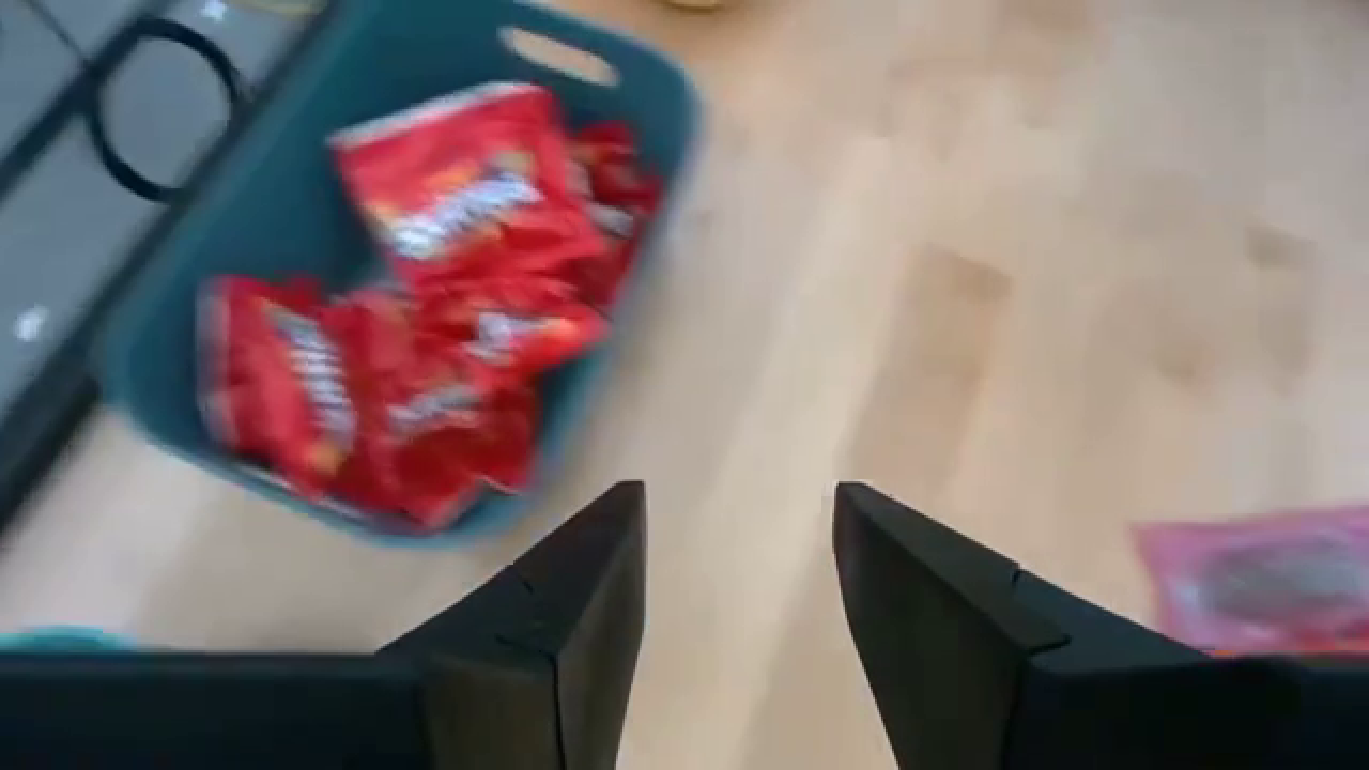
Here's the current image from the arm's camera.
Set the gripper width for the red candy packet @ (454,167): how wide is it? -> Around 0.081 m, I'd say.
